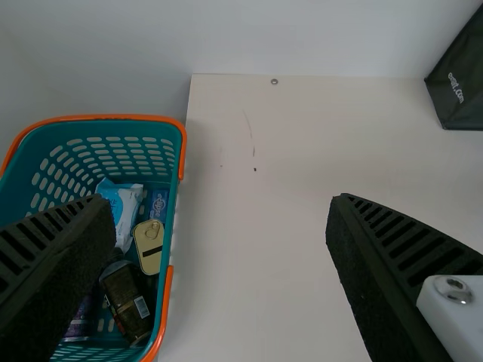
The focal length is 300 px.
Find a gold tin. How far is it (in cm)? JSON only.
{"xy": [149, 246], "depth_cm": 53.3}
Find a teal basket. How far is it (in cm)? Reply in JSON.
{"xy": [168, 227], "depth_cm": 40.0}
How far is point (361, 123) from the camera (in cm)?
55.1
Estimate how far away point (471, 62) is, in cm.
48.7
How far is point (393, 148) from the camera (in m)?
0.525
